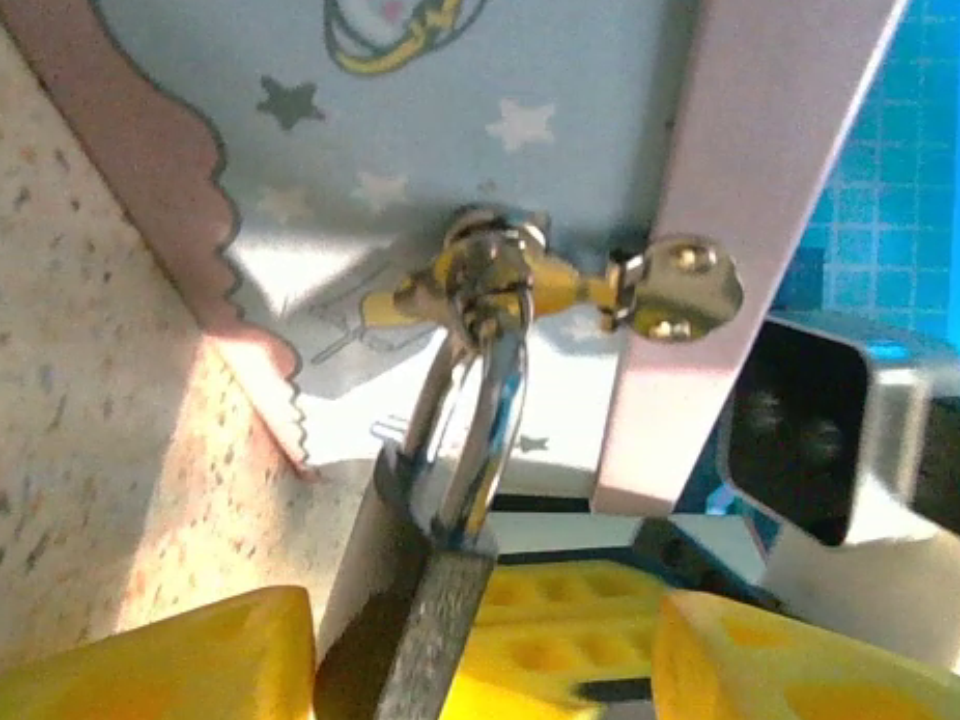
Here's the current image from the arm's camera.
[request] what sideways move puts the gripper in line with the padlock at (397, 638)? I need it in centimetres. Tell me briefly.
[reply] Something like 0.8 cm left.
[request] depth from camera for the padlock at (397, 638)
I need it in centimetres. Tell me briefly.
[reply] The depth is 7.6 cm.
